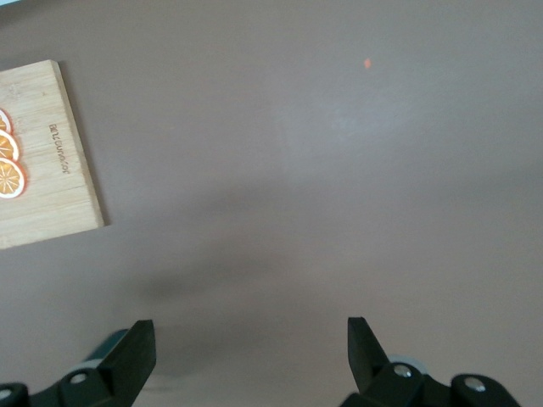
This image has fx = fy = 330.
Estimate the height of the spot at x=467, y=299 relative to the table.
around 0.0 inches
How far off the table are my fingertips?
around 12.0 inches
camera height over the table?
around 18.0 inches
